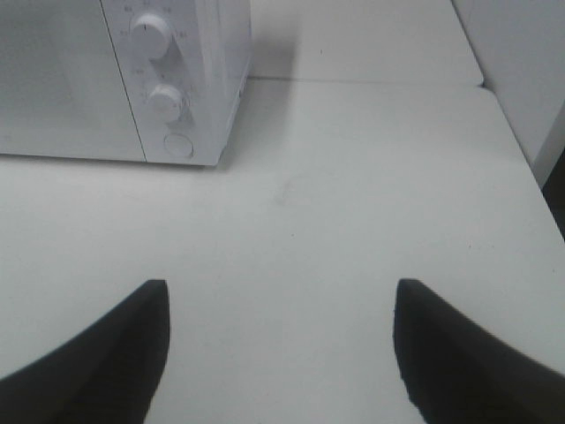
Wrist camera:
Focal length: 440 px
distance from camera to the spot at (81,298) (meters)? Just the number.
0.434
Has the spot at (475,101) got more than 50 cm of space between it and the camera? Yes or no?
yes
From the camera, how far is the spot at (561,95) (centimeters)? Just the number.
50.0
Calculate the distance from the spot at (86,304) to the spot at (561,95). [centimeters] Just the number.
55.2
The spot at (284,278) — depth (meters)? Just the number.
0.445
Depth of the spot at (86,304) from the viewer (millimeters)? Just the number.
429
